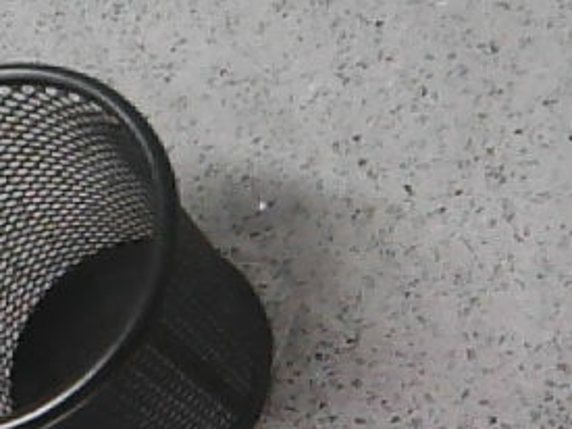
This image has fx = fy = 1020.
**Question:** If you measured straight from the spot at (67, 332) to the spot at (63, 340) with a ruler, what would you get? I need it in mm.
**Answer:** From the spot at (67, 332) to the spot at (63, 340) it is 3 millimeters.

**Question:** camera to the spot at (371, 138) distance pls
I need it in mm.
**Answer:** In this image, the depth of the spot at (371, 138) is roughly 316 millimeters.

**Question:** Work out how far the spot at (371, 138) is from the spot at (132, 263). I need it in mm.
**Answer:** The spot at (371, 138) and the spot at (132, 263) sit about 83 millimeters from each other.

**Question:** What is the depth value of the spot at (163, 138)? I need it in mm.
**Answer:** The spot at (163, 138) sits 333 millimeters from the camera.

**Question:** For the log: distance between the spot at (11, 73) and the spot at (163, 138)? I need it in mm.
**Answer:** A string stretched from the spot at (11, 73) to the spot at (163, 138) would measure 102 millimeters.

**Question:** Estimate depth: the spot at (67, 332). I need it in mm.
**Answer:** Relative to the camera, the spot at (67, 332) sits at a depth of 301 millimeters.

